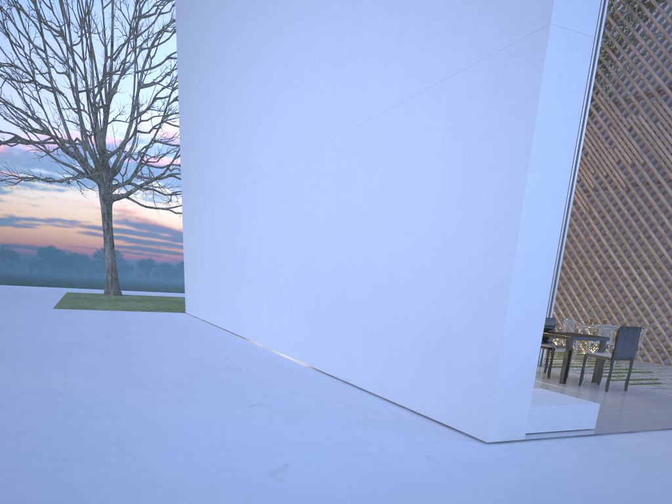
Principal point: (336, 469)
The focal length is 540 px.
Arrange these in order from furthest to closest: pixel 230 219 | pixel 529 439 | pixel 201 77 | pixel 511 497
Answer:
pixel 201 77 → pixel 230 219 → pixel 529 439 → pixel 511 497

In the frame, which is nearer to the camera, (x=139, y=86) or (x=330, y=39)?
(x=330, y=39)

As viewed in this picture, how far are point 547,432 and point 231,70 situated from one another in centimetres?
489

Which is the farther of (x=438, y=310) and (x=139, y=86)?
(x=139, y=86)

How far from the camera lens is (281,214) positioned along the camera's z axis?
4141 millimetres

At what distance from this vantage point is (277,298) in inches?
173

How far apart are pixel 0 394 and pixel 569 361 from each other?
11.9ft

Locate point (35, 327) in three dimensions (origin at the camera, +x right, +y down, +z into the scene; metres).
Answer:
(-3.02, -1.43, 5.42)

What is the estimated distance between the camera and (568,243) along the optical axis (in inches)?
238

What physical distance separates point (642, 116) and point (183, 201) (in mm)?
5982

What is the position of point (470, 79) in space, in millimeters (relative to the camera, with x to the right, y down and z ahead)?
(515, -1495, 2070)

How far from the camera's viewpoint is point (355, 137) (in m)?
2.96

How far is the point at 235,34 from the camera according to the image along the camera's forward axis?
4869 millimetres

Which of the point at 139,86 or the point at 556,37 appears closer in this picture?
the point at 556,37

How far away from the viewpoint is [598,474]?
187 cm

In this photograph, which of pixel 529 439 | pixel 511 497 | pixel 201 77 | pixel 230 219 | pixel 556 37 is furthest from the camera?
pixel 201 77

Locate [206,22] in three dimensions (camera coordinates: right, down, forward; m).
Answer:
(-1.40, -4.83, 5.85)

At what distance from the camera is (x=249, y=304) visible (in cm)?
520

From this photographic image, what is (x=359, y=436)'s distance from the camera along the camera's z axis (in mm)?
2166

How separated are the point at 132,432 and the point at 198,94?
6311 millimetres

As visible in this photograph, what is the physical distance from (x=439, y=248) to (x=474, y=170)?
332 millimetres

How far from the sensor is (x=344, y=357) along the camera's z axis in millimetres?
3319

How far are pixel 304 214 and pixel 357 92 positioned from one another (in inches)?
36.4
